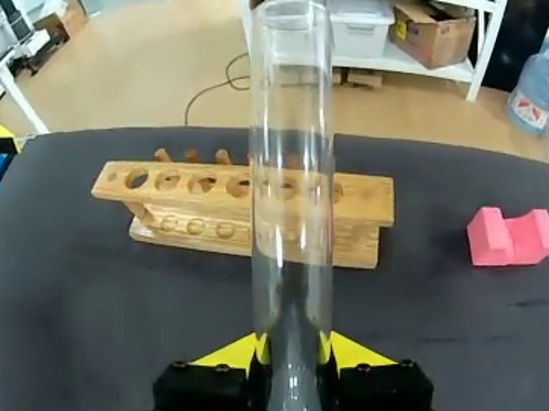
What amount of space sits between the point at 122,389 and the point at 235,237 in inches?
7.07

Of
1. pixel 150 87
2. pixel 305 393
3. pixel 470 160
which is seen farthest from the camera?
pixel 150 87

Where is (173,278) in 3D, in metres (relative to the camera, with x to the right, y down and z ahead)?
(-0.095, 0.067, 0.284)

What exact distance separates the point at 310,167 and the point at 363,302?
0.194m

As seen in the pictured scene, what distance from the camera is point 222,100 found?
1.639 metres

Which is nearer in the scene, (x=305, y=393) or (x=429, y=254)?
(x=305, y=393)

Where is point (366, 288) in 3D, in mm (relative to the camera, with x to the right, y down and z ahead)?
(77, 70, 256)

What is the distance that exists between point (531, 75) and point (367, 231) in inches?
60.71

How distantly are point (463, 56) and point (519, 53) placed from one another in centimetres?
34.8

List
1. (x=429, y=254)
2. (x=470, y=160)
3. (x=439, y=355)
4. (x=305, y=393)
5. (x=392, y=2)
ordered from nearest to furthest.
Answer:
(x=305, y=393) → (x=439, y=355) → (x=429, y=254) → (x=470, y=160) → (x=392, y=2)

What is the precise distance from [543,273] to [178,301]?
0.357 m

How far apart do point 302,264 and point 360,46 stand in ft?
4.965

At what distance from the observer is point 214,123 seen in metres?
1.554

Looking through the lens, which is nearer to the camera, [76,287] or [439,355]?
[439,355]

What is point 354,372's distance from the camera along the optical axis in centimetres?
7.6

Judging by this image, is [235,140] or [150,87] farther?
[150,87]

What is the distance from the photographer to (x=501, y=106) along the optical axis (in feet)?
4.458

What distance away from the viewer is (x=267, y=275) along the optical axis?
3.63 inches

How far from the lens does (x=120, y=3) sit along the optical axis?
3.050m

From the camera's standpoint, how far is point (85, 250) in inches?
12.33

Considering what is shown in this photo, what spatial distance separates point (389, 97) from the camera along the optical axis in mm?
1469

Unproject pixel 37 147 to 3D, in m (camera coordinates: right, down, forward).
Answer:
(-0.411, -0.103, 0.435)

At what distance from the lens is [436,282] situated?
24.8 cm
